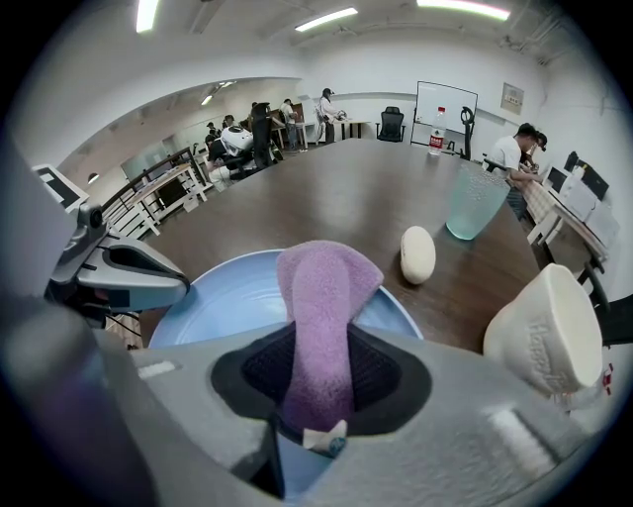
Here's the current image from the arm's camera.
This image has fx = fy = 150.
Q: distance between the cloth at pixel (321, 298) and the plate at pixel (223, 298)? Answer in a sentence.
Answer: Between the cloth at pixel (321, 298) and the plate at pixel (223, 298), the distance is 0.121 m.
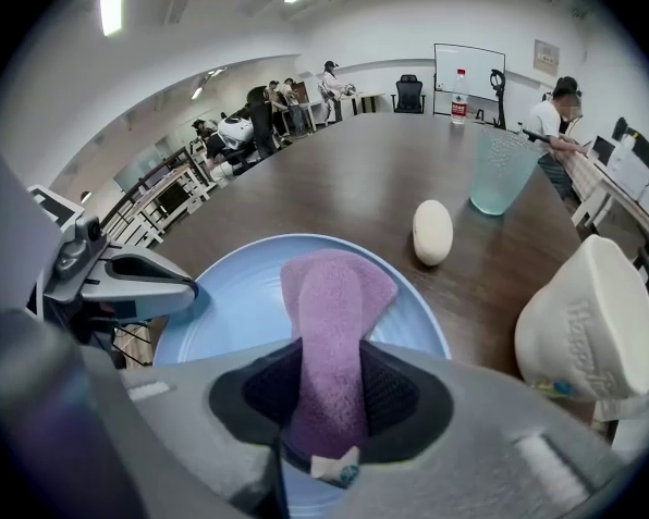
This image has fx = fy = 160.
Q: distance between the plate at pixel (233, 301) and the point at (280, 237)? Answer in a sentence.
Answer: Between the plate at pixel (233, 301) and the point at (280, 237), the distance is 0.085 m.
